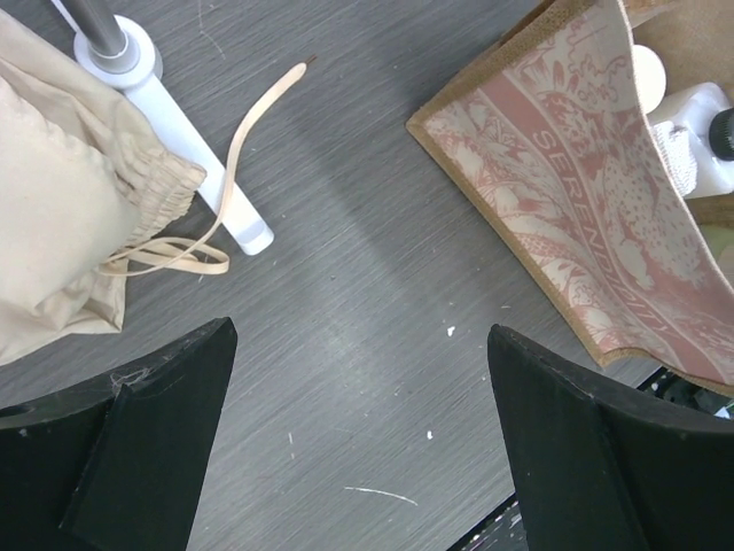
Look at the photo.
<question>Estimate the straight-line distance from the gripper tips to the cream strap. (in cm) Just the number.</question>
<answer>28.9</answer>
